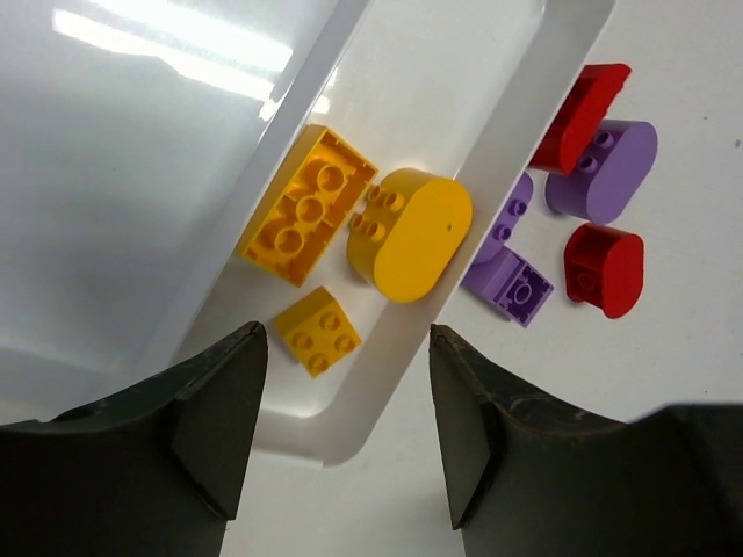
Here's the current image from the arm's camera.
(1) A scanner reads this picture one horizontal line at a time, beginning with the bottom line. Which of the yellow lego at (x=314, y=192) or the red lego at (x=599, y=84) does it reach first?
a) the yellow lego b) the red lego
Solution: a)
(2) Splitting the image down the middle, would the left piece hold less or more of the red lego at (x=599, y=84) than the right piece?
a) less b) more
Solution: a)
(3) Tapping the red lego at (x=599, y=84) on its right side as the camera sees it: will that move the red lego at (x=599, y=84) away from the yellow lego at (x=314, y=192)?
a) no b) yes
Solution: a)
